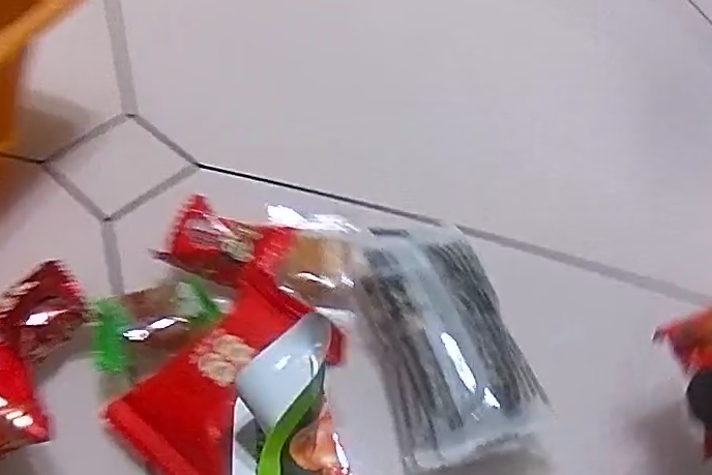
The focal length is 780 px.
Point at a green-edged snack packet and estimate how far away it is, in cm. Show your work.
Location: (171, 313)
Edges: (94, 342), (220, 306)
Apparent span = √((220 - 94)² + (342 - 306)²) = 131 px
Physical span ≈ 4.1 cm
Distance = focal length × physical span / apparent span = 780 × 4.1 / 131 = 24.4 cm
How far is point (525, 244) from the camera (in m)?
0.293
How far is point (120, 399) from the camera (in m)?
0.229
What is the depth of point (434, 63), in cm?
35.3
